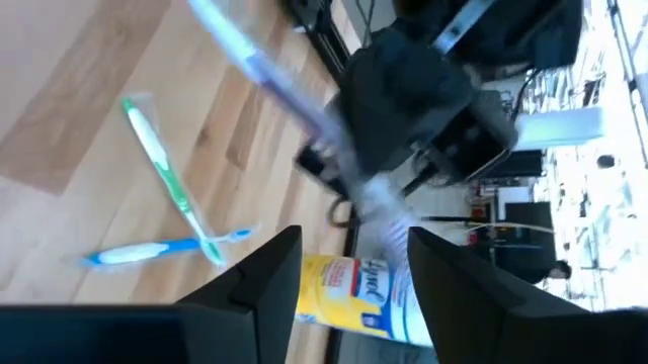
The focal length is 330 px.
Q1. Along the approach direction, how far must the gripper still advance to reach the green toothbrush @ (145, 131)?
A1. 20cm more.

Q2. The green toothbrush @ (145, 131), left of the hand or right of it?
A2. It's left for the green toothbrush @ (145, 131).

